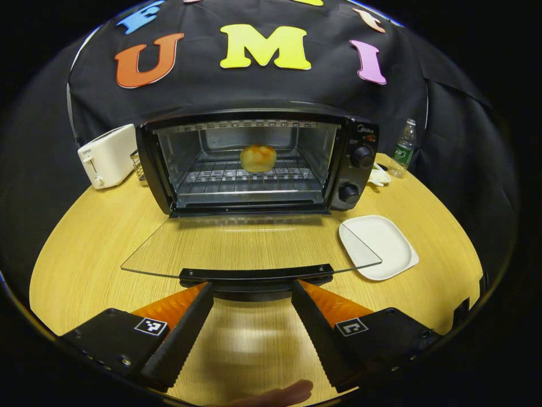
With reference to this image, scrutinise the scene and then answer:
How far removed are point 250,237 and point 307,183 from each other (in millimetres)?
140

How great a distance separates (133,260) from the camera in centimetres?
20.4

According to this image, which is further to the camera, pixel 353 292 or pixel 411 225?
pixel 411 225

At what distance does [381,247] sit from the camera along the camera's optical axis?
244 mm

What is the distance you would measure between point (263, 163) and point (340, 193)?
0.450 ft

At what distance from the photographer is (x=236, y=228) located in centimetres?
27.4

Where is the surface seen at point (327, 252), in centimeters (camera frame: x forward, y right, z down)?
(24.2, 8.3, 7.9)

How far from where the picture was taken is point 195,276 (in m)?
0.14

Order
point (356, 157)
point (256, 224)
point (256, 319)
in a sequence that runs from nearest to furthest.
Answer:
1. point (256, 319)
2. point (356, 157)
3. point (256, 224)

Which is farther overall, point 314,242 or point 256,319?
point 314,242

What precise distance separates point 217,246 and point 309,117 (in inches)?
8.93

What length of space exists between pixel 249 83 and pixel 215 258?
60.1 centimetres

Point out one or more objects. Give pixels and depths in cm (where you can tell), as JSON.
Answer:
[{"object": "water bottle", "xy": [403, 148]}, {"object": "white toaster", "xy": [106, 156], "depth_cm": 28.8}, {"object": "black electric oven", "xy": [217, 167], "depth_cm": 35.6}, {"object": "round wooden table", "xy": [83, 255]}, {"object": "glass door", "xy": [247, 243]}, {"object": "white square plate", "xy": [377, 246], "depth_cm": 24.6}]

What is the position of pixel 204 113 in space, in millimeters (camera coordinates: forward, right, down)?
(168, -71, -114)

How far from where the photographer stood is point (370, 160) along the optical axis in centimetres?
20.9

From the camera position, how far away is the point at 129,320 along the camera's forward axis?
0.05 m

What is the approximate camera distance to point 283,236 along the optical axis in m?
0.26

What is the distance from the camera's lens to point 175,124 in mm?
171
